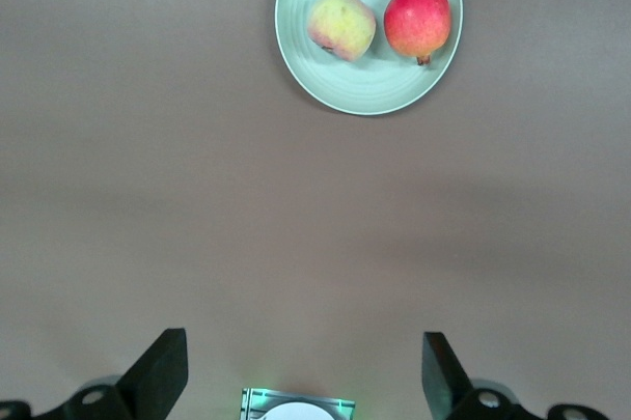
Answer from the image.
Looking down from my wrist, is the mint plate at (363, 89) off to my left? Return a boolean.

false

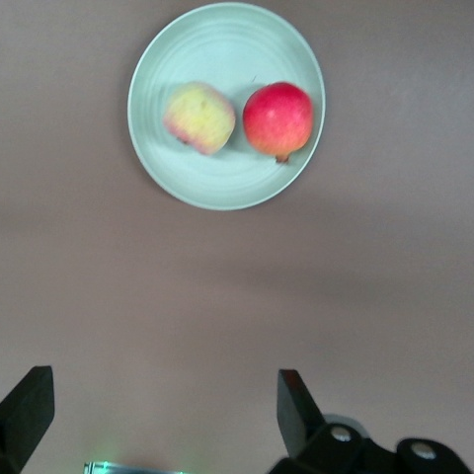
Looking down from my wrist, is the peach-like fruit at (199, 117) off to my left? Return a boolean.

false

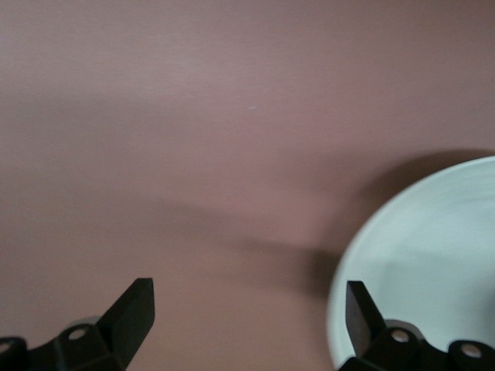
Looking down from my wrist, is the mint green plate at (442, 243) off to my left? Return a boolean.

false

